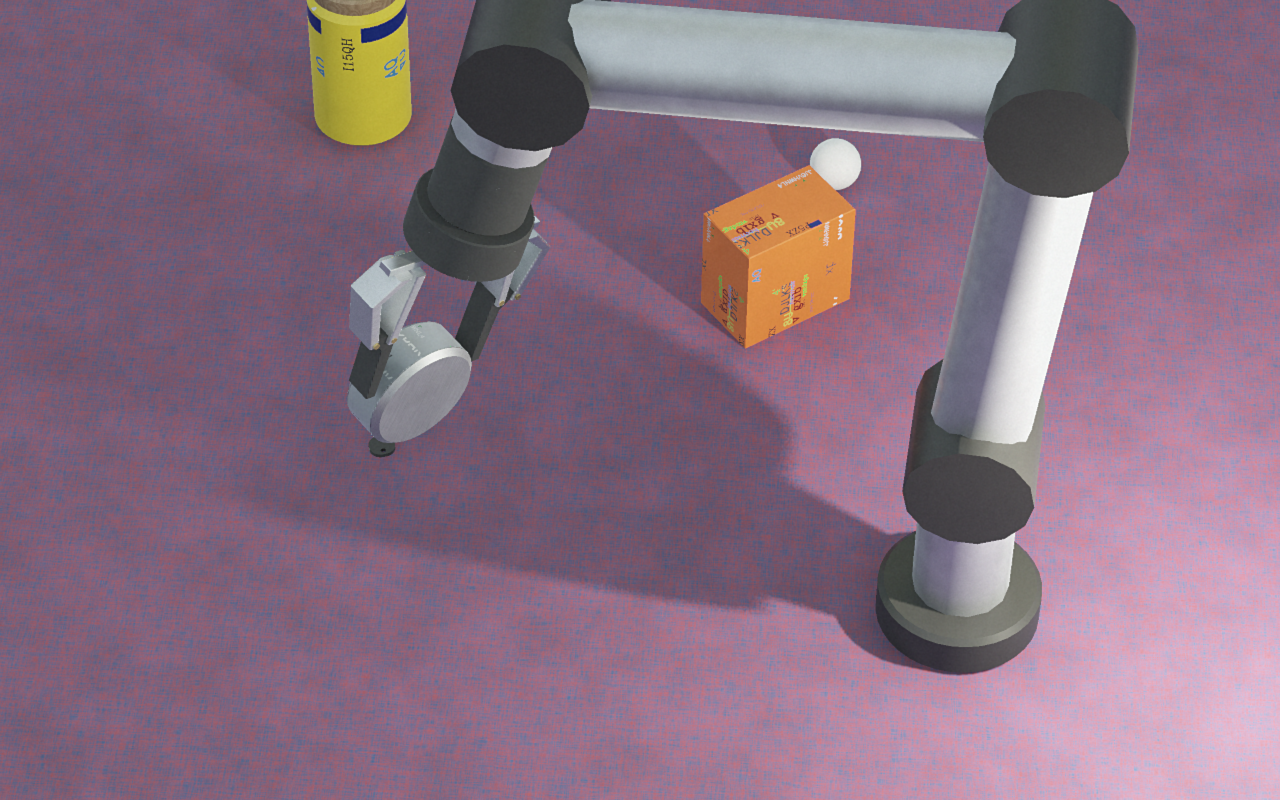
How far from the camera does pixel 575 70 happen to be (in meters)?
2.303

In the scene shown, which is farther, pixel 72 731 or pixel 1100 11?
pixel 72 731

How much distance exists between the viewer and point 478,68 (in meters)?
2.309

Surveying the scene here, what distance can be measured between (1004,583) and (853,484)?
0.584ft

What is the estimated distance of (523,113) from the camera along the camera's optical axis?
7.646 ft

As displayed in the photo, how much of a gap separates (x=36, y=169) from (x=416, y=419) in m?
0.540

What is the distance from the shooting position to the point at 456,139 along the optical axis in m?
2.384

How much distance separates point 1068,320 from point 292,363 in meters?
0.583

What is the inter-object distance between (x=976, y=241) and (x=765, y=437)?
0.426m

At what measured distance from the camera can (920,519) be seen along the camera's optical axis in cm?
249.5

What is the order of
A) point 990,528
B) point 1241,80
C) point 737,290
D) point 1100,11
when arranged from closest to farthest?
point 1100,11
point 990,528
point 737,290
point 1241,80

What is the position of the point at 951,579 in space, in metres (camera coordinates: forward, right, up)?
(2.555, 0.212, -0.122)

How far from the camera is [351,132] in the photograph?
294.2 centimetres

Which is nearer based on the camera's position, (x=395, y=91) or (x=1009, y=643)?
(x=1009, y=643)

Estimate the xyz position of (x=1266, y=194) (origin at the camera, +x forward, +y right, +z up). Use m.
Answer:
(2.930, 0.488, 0.160)

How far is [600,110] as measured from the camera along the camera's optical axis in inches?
117.74

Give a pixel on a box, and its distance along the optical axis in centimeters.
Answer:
(777,256), 275.7 centimeters

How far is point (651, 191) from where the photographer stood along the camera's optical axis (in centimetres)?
292.6

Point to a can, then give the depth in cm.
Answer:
(414, 384), 251.2 cm
